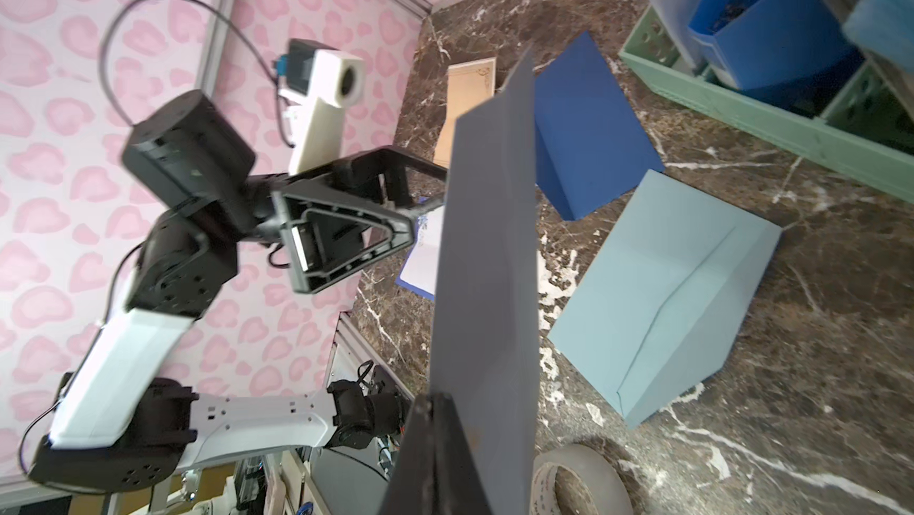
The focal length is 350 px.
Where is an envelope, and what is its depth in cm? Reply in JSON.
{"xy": [646, 326], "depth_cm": 36.4}
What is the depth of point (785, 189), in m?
0.302
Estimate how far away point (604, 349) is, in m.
0.393
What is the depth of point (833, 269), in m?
0.273
